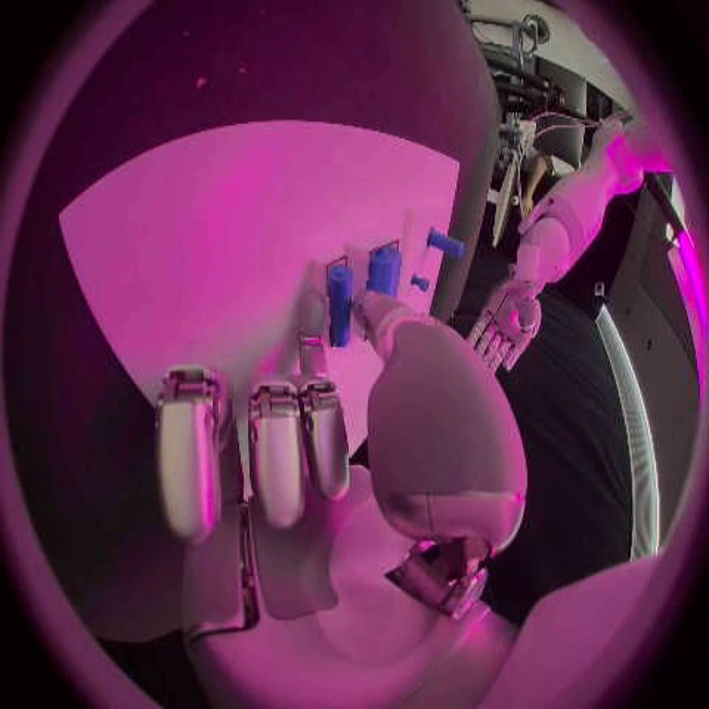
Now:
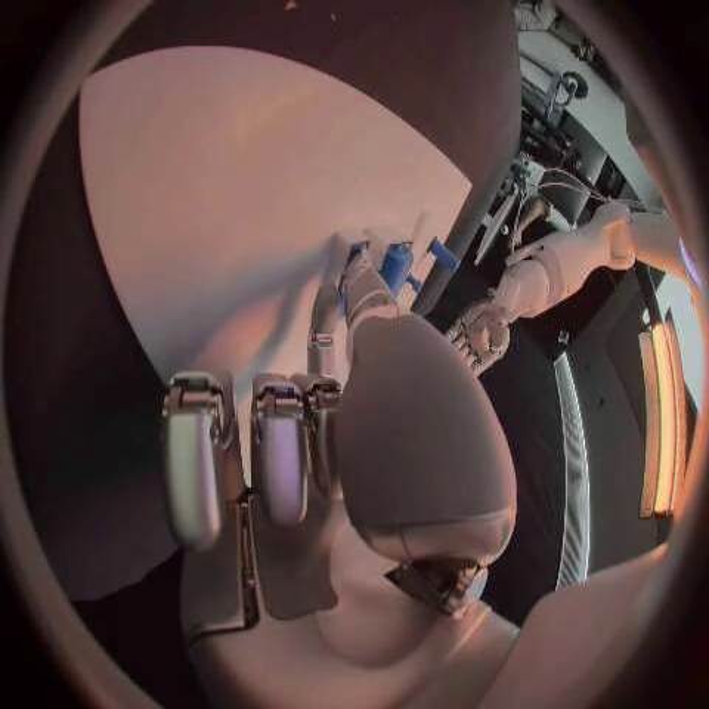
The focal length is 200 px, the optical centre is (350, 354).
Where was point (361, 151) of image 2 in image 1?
[316, 172]
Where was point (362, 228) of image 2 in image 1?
[340, 243]
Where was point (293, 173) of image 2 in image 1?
[254, 217]
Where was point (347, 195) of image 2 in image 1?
[316, 217]
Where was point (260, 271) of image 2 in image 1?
[248, 310]
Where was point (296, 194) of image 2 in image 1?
[263, 233]
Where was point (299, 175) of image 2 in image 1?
[260, 216]
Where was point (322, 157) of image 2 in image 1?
[278, 192]
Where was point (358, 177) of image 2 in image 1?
[322, 197]
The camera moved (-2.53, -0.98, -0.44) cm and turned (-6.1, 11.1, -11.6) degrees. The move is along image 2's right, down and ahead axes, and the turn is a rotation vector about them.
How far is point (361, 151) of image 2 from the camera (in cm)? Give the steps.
In image 1: (316, 172)
Lens distortion: too large to triangulate
Estimated depth ≈ 9.1 cm
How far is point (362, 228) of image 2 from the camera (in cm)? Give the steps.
In image 1: (340, 243)
Lens distortion: too large to triangulate
Estimated depth ≈ 13.5 cm
